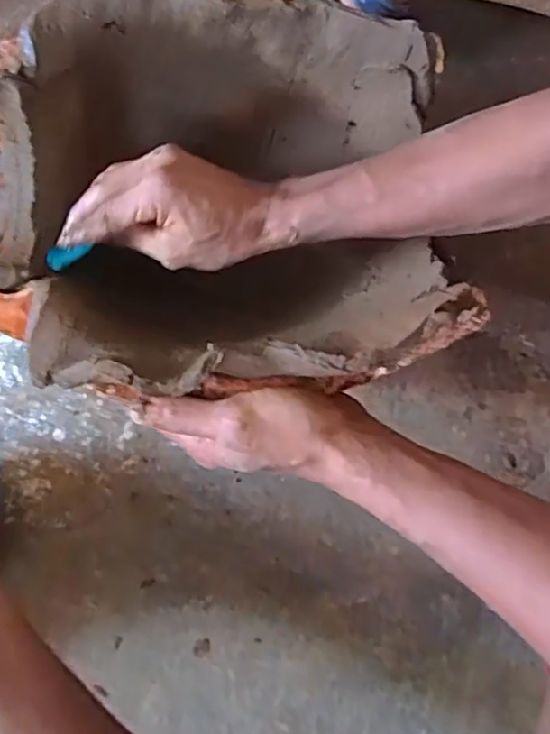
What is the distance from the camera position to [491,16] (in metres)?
0.55

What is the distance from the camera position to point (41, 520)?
1.704 feet

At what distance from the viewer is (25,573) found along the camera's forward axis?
1.703 ft

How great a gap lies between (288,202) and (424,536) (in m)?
0.20

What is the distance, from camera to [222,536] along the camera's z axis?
0.53 m

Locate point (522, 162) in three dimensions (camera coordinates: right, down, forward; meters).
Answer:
(0.148, -0.129, 0.360)

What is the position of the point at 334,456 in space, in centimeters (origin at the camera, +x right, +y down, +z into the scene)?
(3.0, 4.1, 37.1)

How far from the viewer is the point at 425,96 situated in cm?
42.7

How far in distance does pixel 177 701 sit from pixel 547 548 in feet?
1.06

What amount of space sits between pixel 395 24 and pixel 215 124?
0.548ft

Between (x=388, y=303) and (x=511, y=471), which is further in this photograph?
(x=511, y=471)

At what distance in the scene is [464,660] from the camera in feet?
1.81

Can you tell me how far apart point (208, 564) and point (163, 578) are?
38mm

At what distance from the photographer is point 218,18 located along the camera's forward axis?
37.2 cm

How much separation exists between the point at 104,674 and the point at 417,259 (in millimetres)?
398

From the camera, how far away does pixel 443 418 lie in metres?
0.55

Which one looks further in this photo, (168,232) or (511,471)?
(511,471)

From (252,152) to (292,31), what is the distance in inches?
4.98

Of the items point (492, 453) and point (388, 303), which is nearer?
point (388, 303)

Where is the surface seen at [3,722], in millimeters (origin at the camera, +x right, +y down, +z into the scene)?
(-158, 189, 385)

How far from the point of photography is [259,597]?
1.762ft
